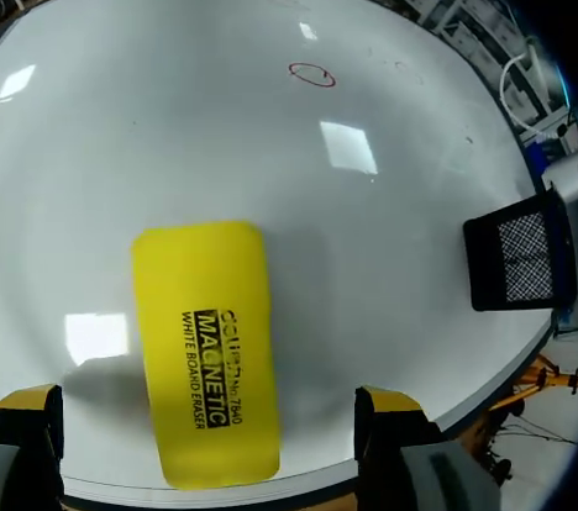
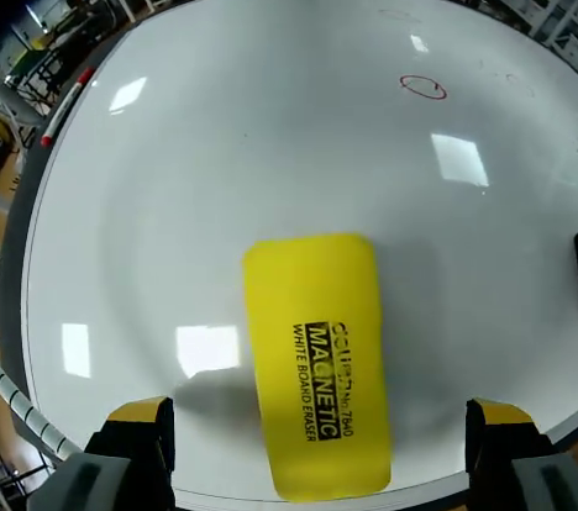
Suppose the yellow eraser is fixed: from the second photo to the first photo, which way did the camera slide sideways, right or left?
right
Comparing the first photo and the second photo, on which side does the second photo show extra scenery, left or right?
left
